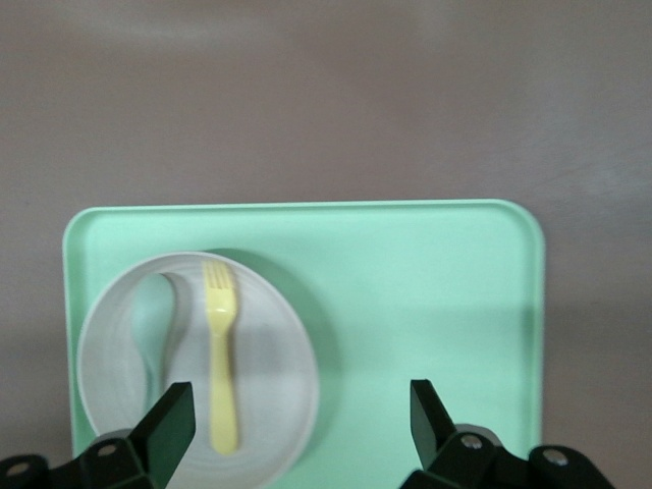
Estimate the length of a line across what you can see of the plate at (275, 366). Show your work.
Real span ≈ 19.1 cm
Opposite edges: (77, 372), (316, 368)
Span in the image = √((316 − 77)² + (372 − 368)²) = 239 px
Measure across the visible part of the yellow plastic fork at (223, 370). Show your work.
Real span ≈ 15.8 cm
Opposite edges: (218, 261), (227, 454)
Span in the image = √((227 − 218)² + (454 − 261)²) = 193 px
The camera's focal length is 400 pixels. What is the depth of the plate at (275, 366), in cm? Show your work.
Distance = focal length × real span ÷ span in the image = 400 × 19.1 ÷ 239 = 32.0 cm
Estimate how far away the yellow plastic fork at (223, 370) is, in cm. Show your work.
Distance = focal length × real span ÷ span in the image = 400 × 15.8 ÷ 193 = 32.7 cm
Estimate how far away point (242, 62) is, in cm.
31.0
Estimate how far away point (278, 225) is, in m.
0.310
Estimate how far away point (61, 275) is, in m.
0.346
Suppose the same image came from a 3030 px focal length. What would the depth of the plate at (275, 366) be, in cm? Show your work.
Distance = focal length × real span ÷ span in the image = 3030 × 19.1 ÷ 239 = 242.1 cm
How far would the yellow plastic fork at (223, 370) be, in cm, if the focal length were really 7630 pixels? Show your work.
Distance = focal length × real span ÷ span in the image = 7630 × 15.8 ÷ 193 = 624.6 cm
